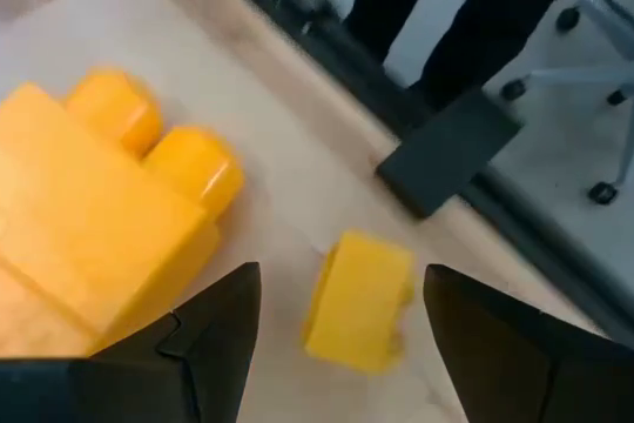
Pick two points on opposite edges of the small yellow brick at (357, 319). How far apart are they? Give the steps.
True size: about 3.2 cm
Edges: (343, 366), (382, 240)
Size in pixels = sqrt((382 - 343)^2 + (366 - 240)^2) = 132 px
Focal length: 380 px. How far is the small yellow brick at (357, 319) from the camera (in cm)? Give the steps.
Depth = focal length * true size / size in pixels = 380 * 3.2 / 132 = 9.2 cm
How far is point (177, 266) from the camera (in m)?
0.102
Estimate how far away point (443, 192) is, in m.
0.134
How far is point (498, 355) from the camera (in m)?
0.072
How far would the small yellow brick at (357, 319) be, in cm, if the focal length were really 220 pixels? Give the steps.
Depth = focal length * true size / size in pixels = 220 * 3.2 / 132 = 5.3 cm
